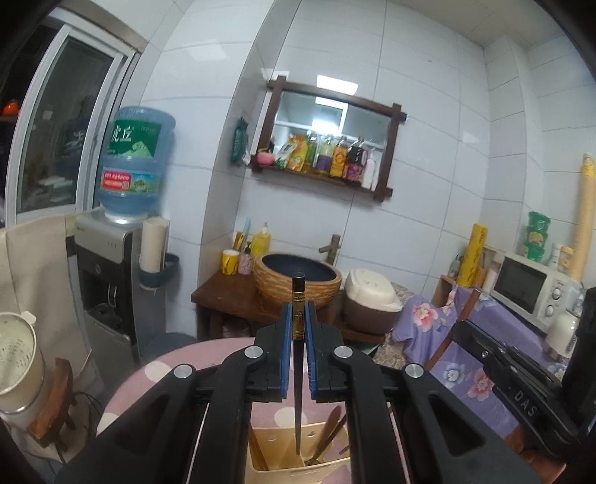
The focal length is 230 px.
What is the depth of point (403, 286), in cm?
126.4
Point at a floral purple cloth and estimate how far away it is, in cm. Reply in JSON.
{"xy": [423, 325], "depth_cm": 79.6}
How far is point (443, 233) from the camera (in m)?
1.186
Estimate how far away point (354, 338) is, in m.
0.823
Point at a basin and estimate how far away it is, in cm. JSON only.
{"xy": [278, 286], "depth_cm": 84.5}
